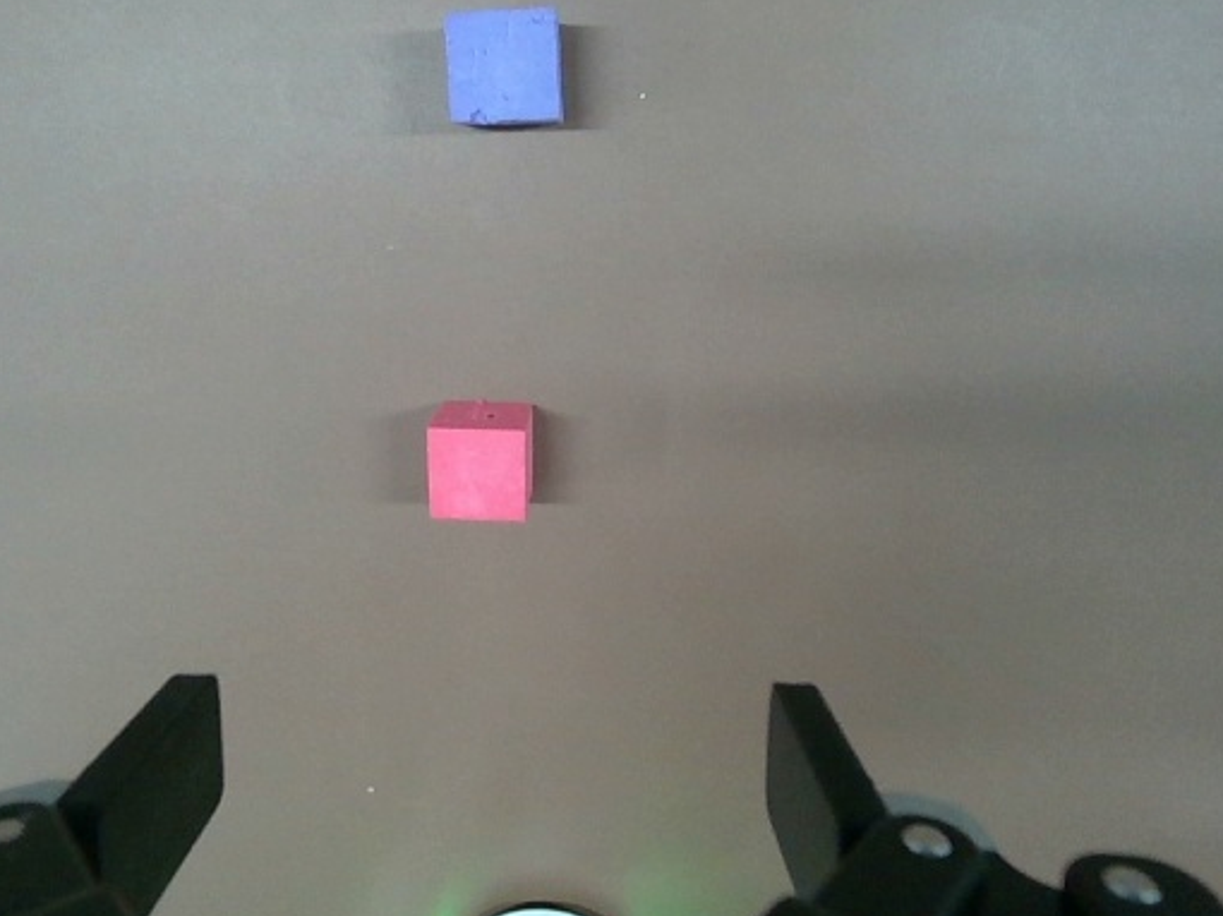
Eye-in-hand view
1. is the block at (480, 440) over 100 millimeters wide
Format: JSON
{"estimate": false}
